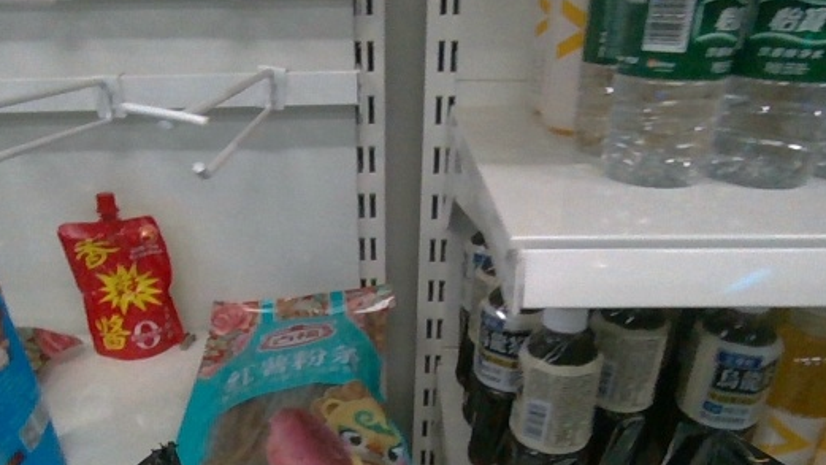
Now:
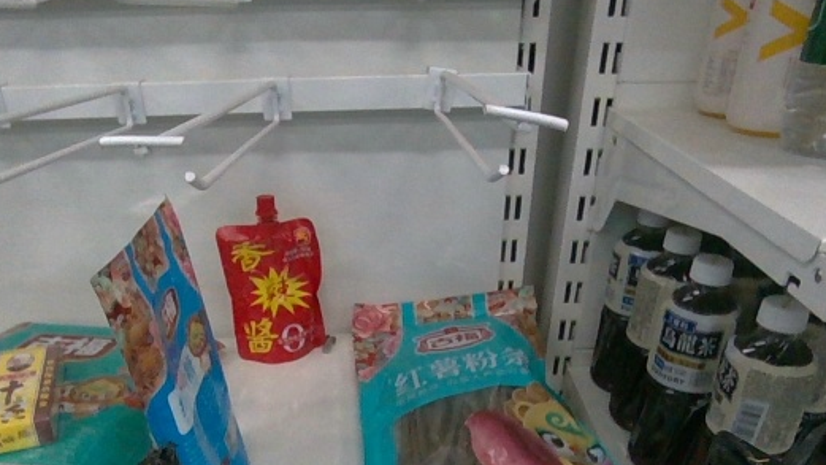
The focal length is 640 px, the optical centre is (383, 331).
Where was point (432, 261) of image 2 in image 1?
[290, 259]
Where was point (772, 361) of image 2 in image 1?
[551, 360]
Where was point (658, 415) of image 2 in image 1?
[484, 413]
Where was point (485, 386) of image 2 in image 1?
[304, 383]
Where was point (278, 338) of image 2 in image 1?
[130, 335]
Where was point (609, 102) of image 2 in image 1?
[451, 100]
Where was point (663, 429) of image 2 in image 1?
[490, 428]
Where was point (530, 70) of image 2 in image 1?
[369, 68]
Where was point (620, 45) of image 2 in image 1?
[456, 43]
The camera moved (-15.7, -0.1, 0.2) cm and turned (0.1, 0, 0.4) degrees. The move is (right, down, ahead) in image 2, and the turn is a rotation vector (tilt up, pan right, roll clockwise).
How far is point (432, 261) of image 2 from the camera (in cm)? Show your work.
Match in image 1: (290, 259)
Lens distortion: small
With the camera's turn undone = (290, 259) rotated by (-0.1, 0, -0.4) degrees = (290, 261)
Parallax in x = 290 - 432 = -142 px
Pixels from centre = 290 - 383 = -93 px
Depth = (focal length * move right - pixels from centre * move ahead) / parallax = (640 * (-15.7) - (-93) * 0.2) / (-142) = (-10048 - (-18.6)) / (-142) = -10029.4 / (-142) = 70.6 cm
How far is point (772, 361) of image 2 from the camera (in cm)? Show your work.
Match in image 1: (551, 360)
Lens distortion: small
With the camera's turn undone = (551, 360) rotated by (-0.1, 0, -0.4) degrees = (551, 360)
Parallax in x = 551 - 772 = -221 px
Pixels from centre = 551 - 383 = 168 px
Depth = (focal length * move right - pixels from centre * move ahead) / parallax = (640 * (-15.7) - 168 * 0.2) / (-221) = (-10048 - 33.6) / (-221) = -10081.6 / (-221) = 45.6 cm
